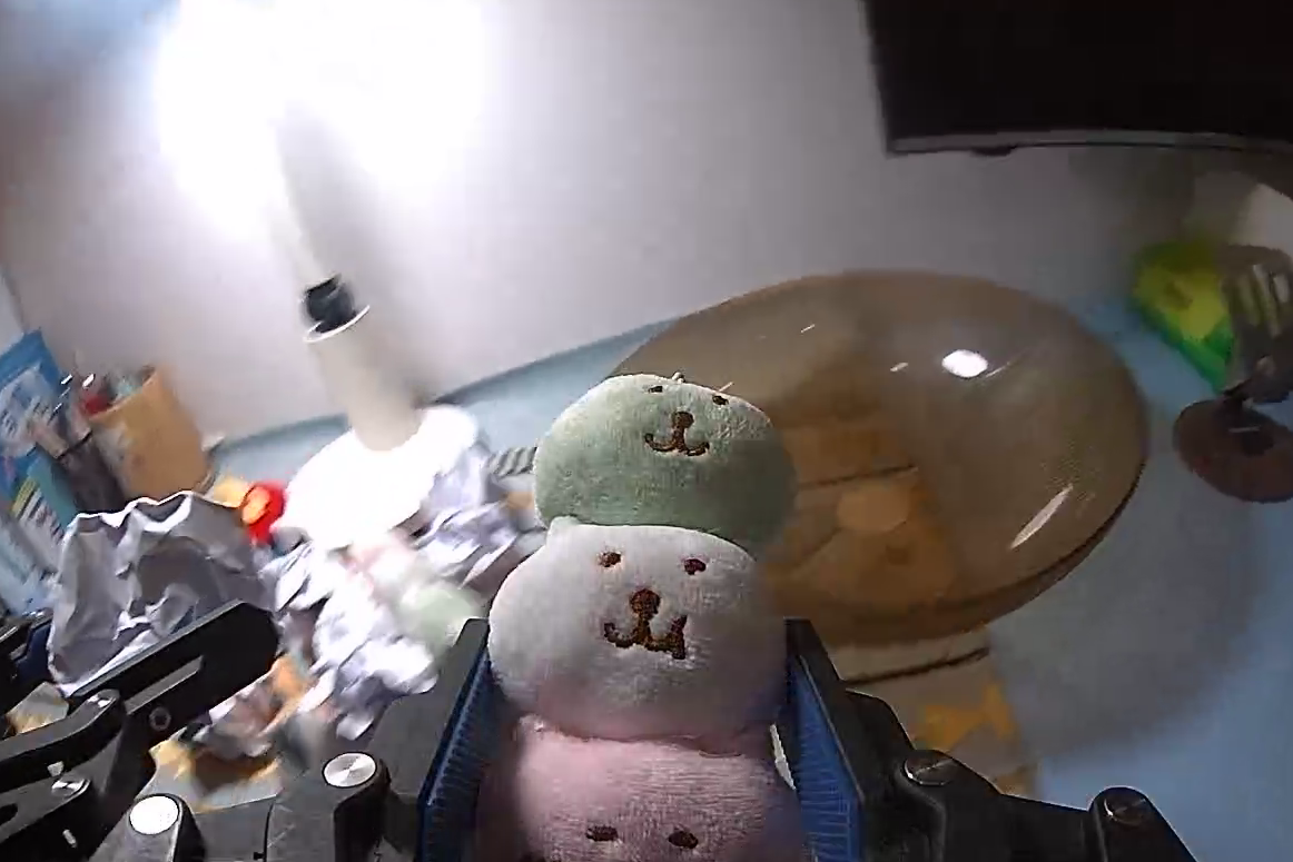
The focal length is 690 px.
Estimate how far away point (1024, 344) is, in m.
0.311
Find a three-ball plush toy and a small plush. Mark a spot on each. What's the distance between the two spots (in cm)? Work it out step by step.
Three-ball plush toy: pixel (638, 850), depth ≈ 8.2 cm
Small plush: pixel (644, 448), depth ≈ 12.3 cm
Offset across the image ≈ 5.5 cm
Depth offset = 12.3 − 8.2 = 4.1 cm
Total distance = √(offset across the image² + depth offset²) = √(5.5² + 4.1²) = 6.9 cm
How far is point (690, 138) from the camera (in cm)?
41.9
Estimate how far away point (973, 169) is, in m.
0.408
